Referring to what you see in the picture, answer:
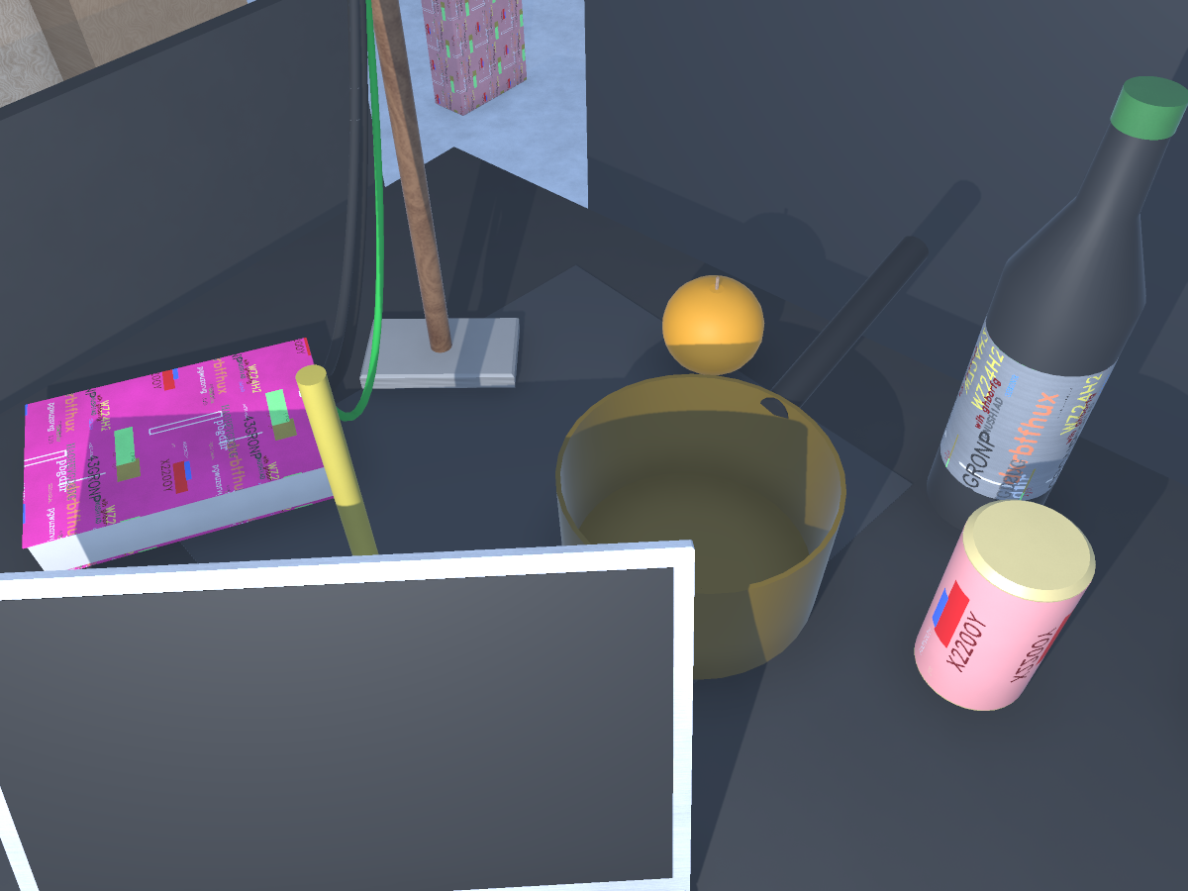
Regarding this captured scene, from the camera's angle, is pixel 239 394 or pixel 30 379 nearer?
pixel 239 394

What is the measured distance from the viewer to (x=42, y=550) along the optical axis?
25.08 inches

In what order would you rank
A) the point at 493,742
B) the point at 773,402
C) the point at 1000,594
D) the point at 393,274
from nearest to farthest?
the point at 493,742
the point at 1000,594
the point at 773,402
the point at 393,274

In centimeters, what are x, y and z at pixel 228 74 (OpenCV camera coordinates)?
(-34.6, -35.1, 93.7)

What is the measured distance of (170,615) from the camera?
1.384ft

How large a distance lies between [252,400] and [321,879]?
35.3cm

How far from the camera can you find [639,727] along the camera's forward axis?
458 mm

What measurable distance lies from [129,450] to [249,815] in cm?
31.5

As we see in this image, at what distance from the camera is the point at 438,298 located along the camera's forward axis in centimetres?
73.8

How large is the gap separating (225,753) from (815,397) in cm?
49.1

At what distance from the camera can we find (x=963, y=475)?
2.112ft

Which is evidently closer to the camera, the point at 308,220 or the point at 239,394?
the point at 239,394

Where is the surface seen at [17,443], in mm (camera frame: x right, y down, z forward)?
(-430, -2, 738)

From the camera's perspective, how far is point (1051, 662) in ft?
1.980

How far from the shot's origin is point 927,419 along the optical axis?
0.744 metres

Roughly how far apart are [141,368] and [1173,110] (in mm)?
720

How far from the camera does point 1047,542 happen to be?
51.4cm
